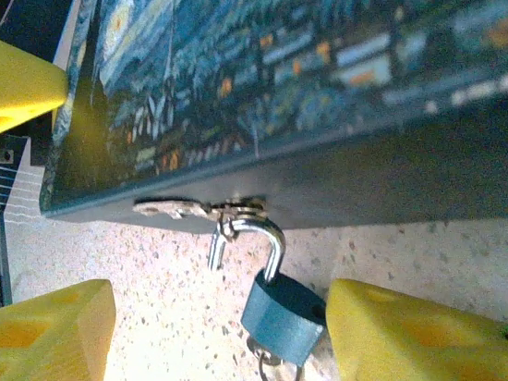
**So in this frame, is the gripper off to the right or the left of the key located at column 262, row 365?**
left

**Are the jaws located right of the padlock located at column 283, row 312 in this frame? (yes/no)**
no

